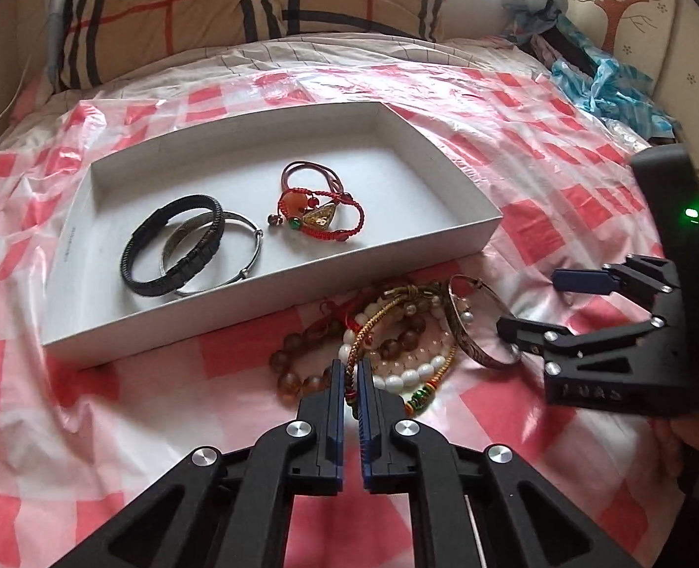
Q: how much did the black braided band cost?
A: can't tell from the photo
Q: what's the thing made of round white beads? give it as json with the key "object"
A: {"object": "beaded bracelet"}
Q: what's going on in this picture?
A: a black gripper is held over a pile of bracelets on a red and white checkered cover, with a white open box behind it holding a few more bracelets and a second gripper-like device on the right.
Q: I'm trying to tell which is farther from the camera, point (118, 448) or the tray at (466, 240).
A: The tray at (466, 240).
